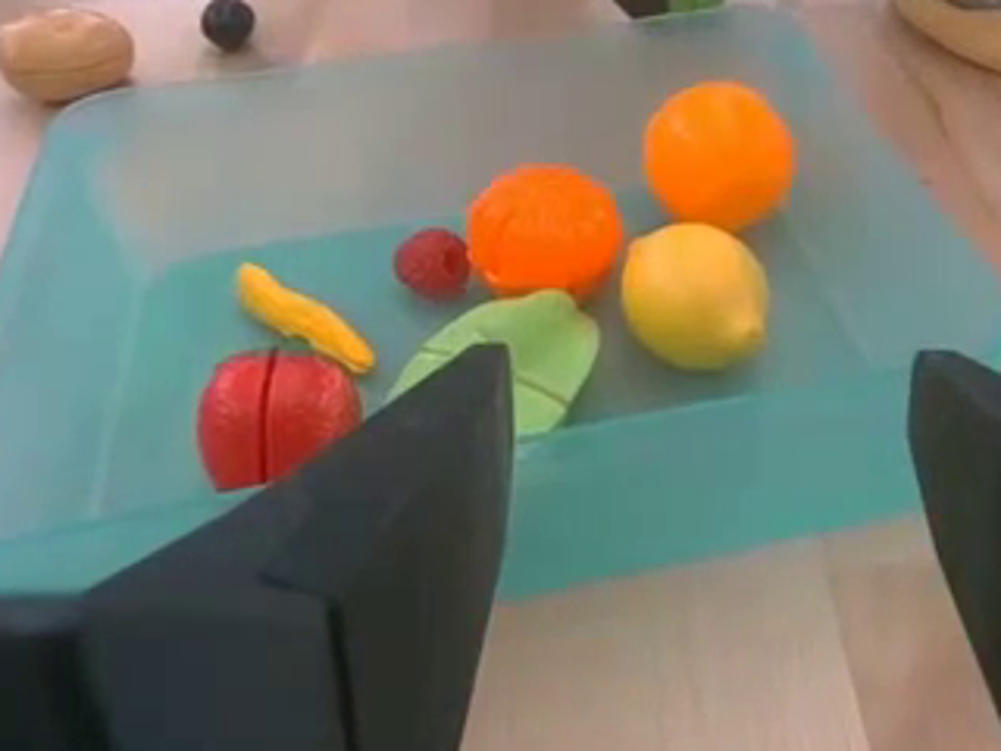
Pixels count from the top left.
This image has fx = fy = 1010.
Question: Which way should the orange round fruit at [717, 136] slide to get farther from the centre of the photo, left or right?
A. left B. right
Answer: B

Question: If the photo were flipped upside down, which of the lemon or the orange round fruit at [717, 136] would end up nearer the bottom edge?
A. the lemon B. the orange round fruit
Answer: B

